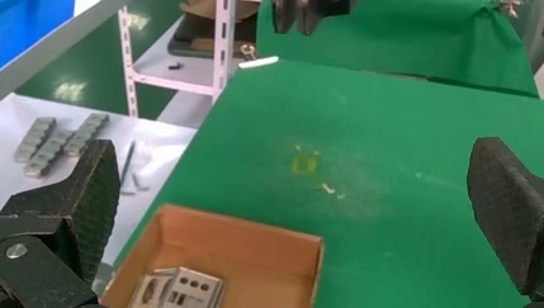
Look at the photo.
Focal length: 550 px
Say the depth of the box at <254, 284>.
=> about 23.0 in
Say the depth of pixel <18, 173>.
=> about 34.6 in
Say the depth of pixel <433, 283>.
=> about 23.8 in
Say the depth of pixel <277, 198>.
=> about 27.5 in
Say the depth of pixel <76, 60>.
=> about 97.0 in
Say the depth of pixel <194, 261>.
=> about 23.8 in
